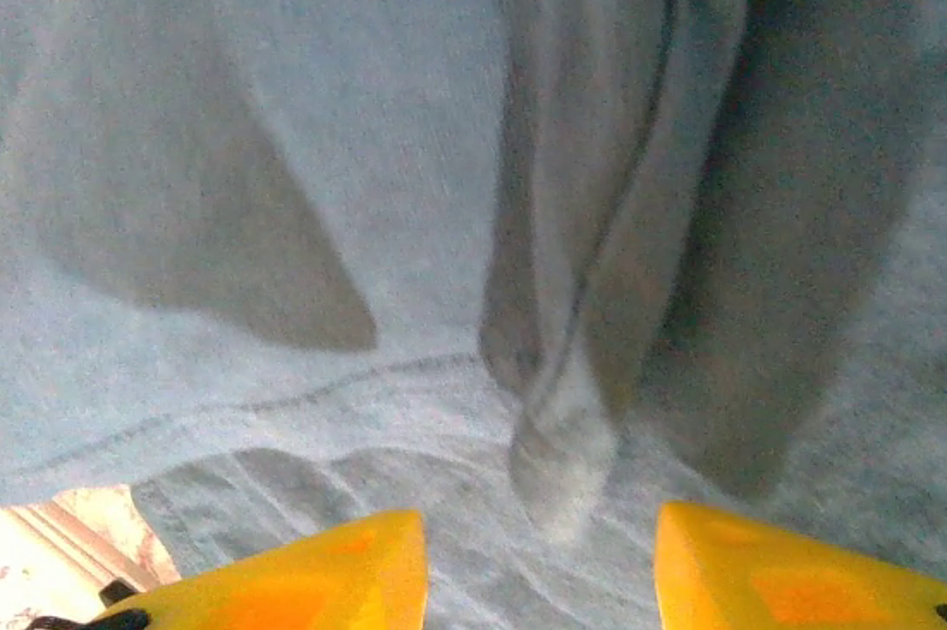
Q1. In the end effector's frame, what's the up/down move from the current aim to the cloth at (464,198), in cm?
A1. Should be 4.2 cm up.

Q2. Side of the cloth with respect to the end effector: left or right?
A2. Left!

